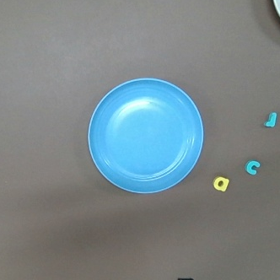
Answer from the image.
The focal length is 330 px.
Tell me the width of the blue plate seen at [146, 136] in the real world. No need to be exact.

roughly 197 millimetres

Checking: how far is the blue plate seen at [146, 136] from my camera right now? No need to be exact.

roughly 575 millimetres

